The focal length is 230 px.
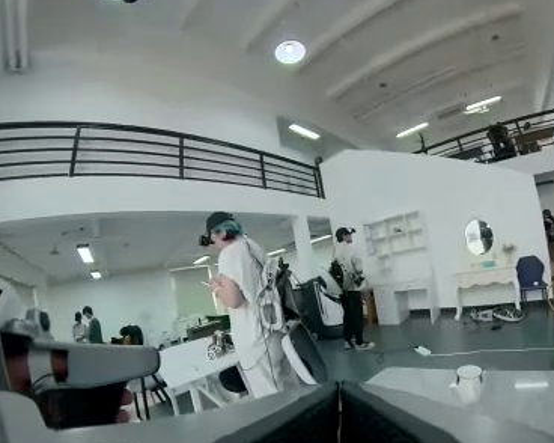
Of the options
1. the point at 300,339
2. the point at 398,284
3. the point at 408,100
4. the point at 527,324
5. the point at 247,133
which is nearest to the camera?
the point at 300,339

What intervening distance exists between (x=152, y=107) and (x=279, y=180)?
8.383ft

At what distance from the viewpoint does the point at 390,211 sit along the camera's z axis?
3.79m

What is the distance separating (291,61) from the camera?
13.047ft

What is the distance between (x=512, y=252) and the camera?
220.9cm

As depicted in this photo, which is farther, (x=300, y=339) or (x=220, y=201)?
(x=220, y=201)

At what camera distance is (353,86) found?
19.194 feet

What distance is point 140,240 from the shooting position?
426.6cm

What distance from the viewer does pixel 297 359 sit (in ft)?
3.65

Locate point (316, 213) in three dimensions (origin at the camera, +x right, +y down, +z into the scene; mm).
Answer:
(824, -186, 4773)

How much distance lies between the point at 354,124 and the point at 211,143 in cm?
484.0

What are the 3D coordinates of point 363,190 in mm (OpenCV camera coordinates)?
(1655, -650, 4257)

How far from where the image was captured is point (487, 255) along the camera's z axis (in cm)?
249.9

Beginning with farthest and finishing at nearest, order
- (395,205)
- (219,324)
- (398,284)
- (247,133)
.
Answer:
(219,324)
(247,133)
(395,205)
(398,284)

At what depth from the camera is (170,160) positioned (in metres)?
3.47

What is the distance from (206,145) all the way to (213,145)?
4.24 inches

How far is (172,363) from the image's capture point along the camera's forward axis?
1.39 metres

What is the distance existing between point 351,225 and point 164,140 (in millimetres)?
3575

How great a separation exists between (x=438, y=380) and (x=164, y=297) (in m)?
7.55

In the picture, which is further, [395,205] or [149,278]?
[149,278]

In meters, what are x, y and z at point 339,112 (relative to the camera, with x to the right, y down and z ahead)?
(1.704, -3.322, 6.502)

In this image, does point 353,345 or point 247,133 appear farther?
point 247,133

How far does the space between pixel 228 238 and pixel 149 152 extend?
2.71 m
